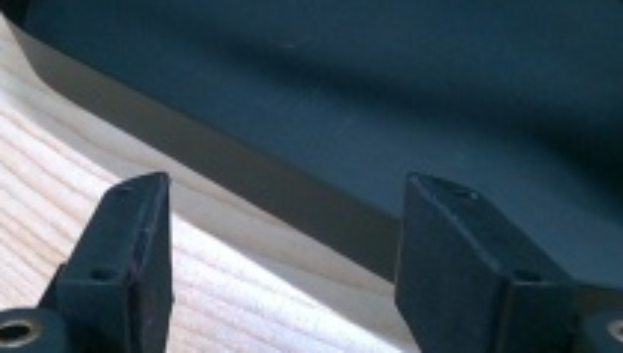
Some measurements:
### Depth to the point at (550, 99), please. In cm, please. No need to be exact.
20 centimeters.

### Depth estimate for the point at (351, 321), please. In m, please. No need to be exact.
0.16 meters.

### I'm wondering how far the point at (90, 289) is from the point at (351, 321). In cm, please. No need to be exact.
10 centimeters.

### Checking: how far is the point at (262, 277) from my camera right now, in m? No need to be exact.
0.17 meters.

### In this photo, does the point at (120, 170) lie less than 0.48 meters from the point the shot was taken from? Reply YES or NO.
YES.

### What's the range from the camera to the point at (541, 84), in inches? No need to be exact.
8 inches.

